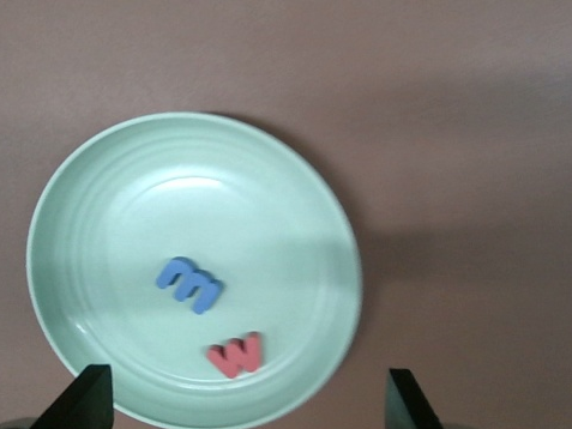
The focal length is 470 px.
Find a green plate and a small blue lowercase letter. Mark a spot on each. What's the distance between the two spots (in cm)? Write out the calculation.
Green plate: at (72, 223), depth: about 28.6 cm
Small blue lowercase letter: at (190, 283), depth: about 28.9 cm
Gap across the image: about 8.1 cm
Depth gap = 28.9 - 28.6 = 0.3 cm
Straight-line distance = sqrt(gap across the image^2 + depth gap^2) = sqrt(8.1^2 + 0.3^2) = 8.1 cm
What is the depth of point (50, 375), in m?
0.327
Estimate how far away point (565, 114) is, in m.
0.259
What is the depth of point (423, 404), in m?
0.125
